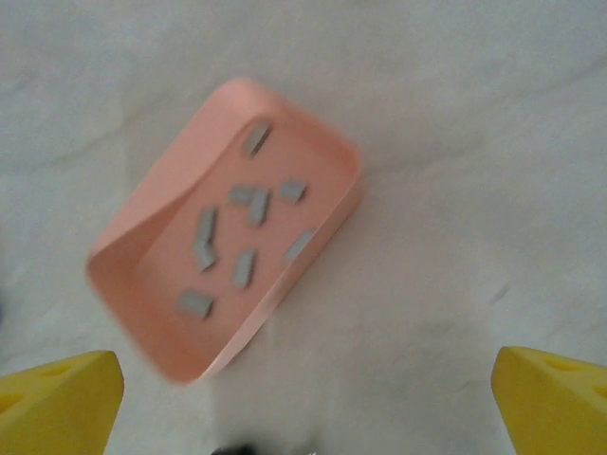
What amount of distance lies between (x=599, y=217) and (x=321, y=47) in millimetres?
227

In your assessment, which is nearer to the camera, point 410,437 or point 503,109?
point 410,437

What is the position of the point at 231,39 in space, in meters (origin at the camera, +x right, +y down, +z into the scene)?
(-0.061, -0.172, 0.336)

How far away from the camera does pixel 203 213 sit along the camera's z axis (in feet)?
0.948

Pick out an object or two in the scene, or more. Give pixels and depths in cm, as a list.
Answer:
- staples (257,208): 27.5 cm
- pink tray (181,181): 29.0 cm

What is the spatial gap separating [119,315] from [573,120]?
31.3cm

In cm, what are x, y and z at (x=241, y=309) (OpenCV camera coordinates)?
(-4.1, 5.7, 26.2)

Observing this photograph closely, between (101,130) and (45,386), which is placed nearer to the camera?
(45,386)

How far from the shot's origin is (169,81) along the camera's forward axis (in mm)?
349

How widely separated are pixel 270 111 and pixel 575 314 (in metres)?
0.232

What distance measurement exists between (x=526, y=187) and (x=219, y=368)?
0.222 metres

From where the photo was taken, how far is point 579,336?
0.642ft

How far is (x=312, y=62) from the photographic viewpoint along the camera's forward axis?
30.0cm

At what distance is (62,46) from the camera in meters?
0.422

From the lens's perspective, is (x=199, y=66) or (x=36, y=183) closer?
(x=199, y=66)

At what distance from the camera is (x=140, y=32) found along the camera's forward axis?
15.07 inches

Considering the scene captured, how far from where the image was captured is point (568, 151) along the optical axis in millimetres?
221

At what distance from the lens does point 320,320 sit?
243 millimetres
